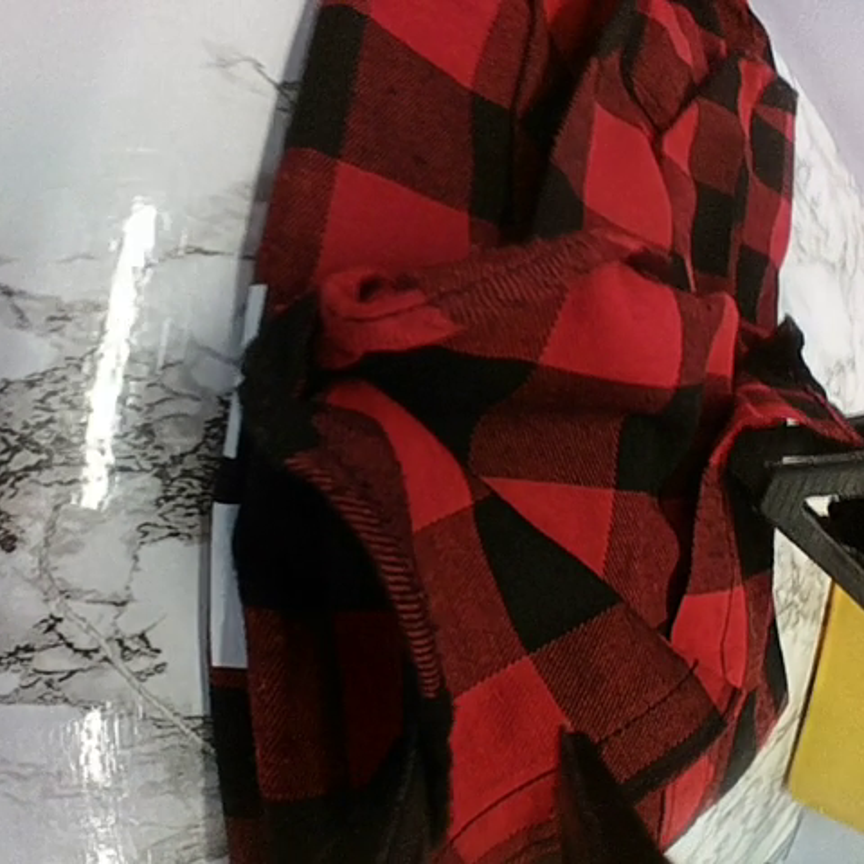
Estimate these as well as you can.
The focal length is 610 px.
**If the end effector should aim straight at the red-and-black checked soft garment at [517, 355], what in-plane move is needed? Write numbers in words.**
Zero centimetres right, then five centimetres up.

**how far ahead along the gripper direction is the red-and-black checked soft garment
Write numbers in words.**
Five centimetres.

